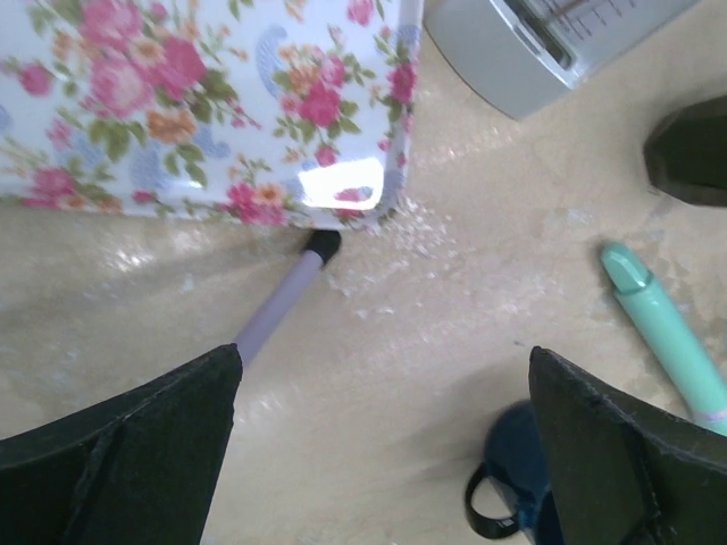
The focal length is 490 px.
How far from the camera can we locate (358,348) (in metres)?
0.333

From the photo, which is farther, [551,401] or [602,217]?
[602,217]

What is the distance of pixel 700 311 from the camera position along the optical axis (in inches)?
15.19

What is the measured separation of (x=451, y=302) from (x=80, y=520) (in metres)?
0.283

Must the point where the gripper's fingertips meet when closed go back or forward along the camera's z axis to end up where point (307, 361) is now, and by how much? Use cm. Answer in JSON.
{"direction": "forward", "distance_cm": 18.0}

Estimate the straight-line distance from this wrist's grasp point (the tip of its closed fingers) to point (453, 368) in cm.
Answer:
21.5

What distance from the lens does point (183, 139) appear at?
0.947ft

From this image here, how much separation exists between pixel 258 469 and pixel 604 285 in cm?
28.7

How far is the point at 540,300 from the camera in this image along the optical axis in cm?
35.4

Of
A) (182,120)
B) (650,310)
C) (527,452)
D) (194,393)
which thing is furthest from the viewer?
(650,310)

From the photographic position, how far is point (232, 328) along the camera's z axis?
0.315 metres

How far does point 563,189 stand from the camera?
0.342 m

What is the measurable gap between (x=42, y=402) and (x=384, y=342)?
207 millimetres

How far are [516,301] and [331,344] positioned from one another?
0.452 feet

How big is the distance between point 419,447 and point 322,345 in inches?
4.31

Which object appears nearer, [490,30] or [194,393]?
[194,393]

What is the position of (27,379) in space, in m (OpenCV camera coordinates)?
(-0.193, 0.062, 0.299)

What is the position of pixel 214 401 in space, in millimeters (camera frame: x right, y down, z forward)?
(-38, 33, 129)

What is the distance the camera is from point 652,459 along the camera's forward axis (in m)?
0.070

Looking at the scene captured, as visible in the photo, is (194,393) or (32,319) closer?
(194,393)

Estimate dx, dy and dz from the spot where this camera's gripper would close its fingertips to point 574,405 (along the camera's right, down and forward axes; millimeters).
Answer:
(40, 4, -44)

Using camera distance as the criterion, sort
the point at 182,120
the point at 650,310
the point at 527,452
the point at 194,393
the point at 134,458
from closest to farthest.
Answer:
the point at 134,458 → the point at 194,393 → the point at 182,120 → the point at 527,452 → the point at 650,310

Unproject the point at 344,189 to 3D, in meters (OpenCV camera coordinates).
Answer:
(-0.011, -0.052, 0.311)

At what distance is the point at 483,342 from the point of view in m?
0.351

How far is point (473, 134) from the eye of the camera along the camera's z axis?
32.3cm

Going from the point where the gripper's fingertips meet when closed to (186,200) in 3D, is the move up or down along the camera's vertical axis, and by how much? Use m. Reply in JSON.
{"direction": "up", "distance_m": 0.067}
